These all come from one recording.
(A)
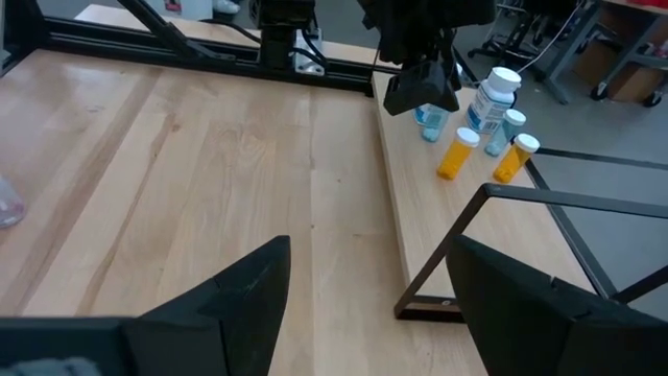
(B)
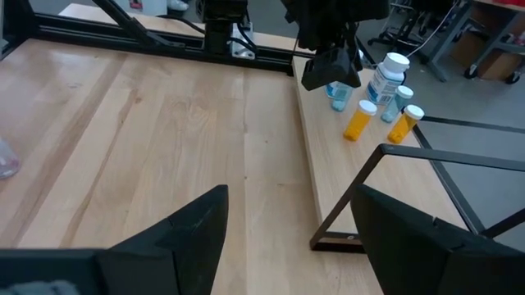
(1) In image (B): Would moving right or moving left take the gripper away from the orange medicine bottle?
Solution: left
